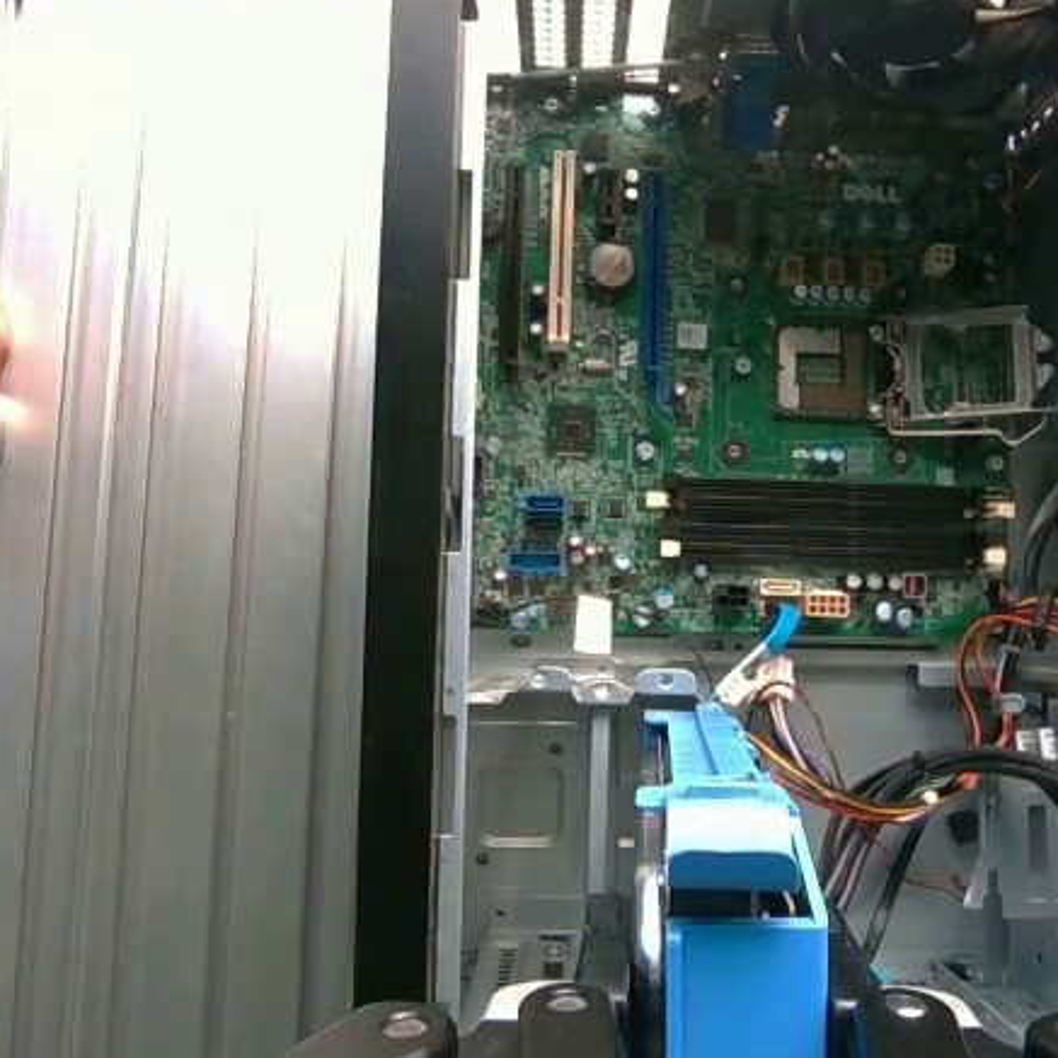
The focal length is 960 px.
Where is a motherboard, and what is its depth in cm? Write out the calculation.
Position in the image: (761, 352)
Endpoints: (750, 631), (768, 118)
Span in pixels = √((768 - 750)² + (631 - 118)²) = 513 px
True span ≈ 23.2 cm
Depth = focal length · true span / span in pixels = 960 · 23.2 / 513 = 43.4 cm
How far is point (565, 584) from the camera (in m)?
0.41
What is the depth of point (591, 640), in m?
0.36
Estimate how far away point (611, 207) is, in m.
0.42
